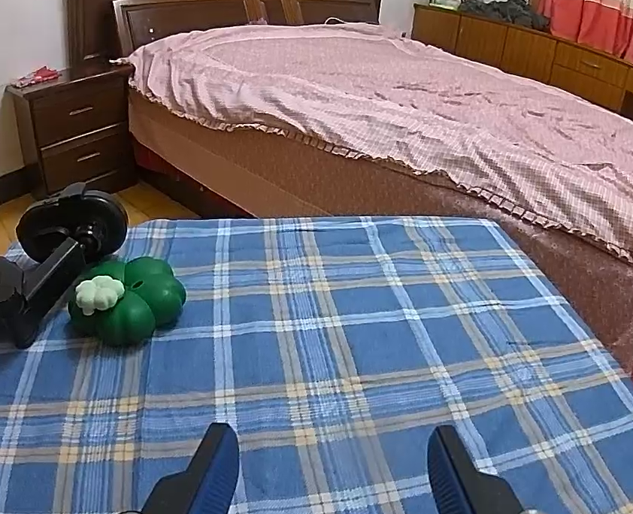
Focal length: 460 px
1. What's the range from the camera to the worktop at (314,390), in centimeters?
30.3
2. Which is at less depth: the spot at pixel (307,451) or the spot at pixel (149,190)?
spot at pixel (307,451)
3. Need to know the nearer one: the spot at pixel (365,236) or the black suction mount at (43,270).
black suction mount at (43,270)
